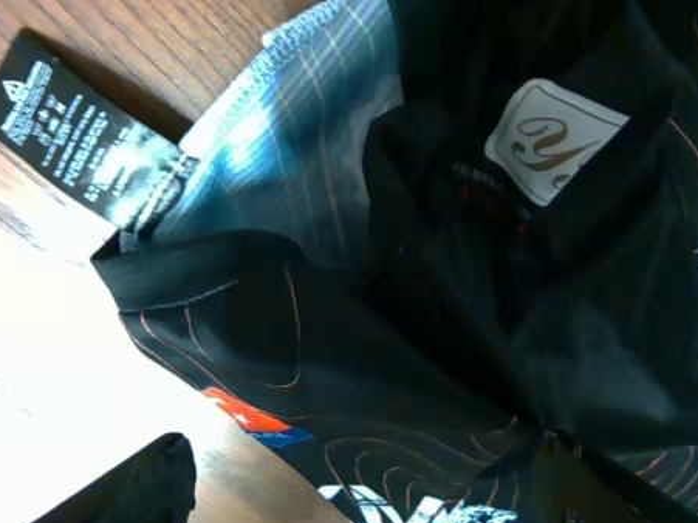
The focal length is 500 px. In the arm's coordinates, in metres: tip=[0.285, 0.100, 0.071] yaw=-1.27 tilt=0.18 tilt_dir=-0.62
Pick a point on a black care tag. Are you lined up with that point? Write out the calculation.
Black care tag: at (51, 107)
Where the gripper would land: (337, 341)
Error right in the image ≈ -0.076 m
Error up in the image ≈ 0.061 m
Image right, in the arm's axes = (cos(yaw), sin(yaw)) = (cos(-1.27), sin(-1.27)) = (0.296, -0.955)
Image up, in the arm's axes = (-sin(yaw), cos(yaw)) = (0.955, 0.296)
Move = error right * image right + error up * image up = -0.076 * (0.296, -0.955) + 0.061 * (0.955, 0.296) = (0.036, 0.091) m
Goal = tip + move = (0.285, 0.100) + (0.036, 0.091) = (0.321, 0.191) m
Distance to move = sqrt(0.036^2 + 0.091^2) = 0.098 m
Lined up (within 0.02 m)? 0.098 >= 0.02, so no
